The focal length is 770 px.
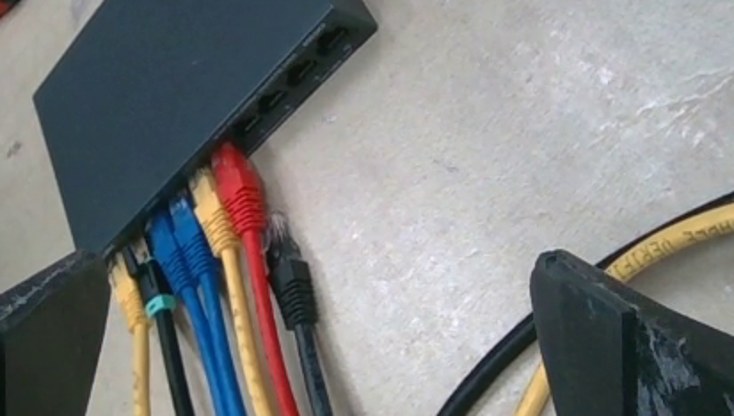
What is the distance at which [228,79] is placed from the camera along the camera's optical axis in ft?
0.895

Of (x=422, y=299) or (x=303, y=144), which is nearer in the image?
(x=422, y=299)

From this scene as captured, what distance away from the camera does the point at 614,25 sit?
0.707ft

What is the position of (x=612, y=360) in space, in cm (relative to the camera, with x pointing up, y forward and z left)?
(-2.2, 11.3, -3.5)

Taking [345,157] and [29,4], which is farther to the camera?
[29,4]

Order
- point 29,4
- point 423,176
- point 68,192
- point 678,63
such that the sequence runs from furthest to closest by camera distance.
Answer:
point 29,4
point 68,192
point 423,176
point 678,63

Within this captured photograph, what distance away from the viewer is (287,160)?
0.936 ft

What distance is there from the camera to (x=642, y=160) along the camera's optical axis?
207 millimetres

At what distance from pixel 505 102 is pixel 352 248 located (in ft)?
0.233

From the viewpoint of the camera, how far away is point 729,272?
0.192 metres

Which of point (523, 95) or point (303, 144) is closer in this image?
point (523, 95)

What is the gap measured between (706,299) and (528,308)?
47 mm

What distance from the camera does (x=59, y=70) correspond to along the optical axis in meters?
0.343

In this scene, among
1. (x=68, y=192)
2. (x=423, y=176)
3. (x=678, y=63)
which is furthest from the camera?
(x=68, y=192)

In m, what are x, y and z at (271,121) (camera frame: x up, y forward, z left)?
(0.032, 0.285, 0.036)

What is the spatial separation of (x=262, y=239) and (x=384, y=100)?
6.6 cm

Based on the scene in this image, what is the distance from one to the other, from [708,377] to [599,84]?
0.464 feet

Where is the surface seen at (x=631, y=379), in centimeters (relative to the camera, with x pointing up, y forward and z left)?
(-2.3, 10.6, -3.6)

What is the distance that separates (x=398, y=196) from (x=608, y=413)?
14.4 centimetres

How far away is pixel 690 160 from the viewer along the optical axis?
0.200 m

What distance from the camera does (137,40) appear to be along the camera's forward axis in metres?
0.309

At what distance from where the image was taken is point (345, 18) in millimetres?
252

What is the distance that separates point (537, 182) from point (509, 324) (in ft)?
0.137
